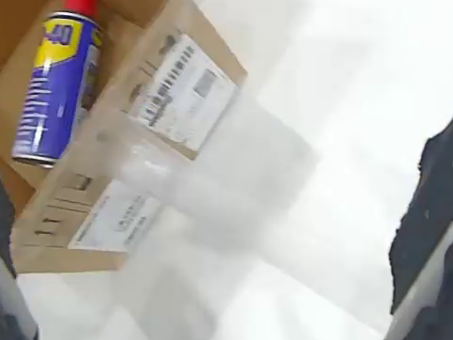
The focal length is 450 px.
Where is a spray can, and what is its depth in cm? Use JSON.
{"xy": [64, 71], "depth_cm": 45.8}
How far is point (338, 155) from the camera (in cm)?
39.9
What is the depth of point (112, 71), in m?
0.507
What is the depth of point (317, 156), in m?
0.405
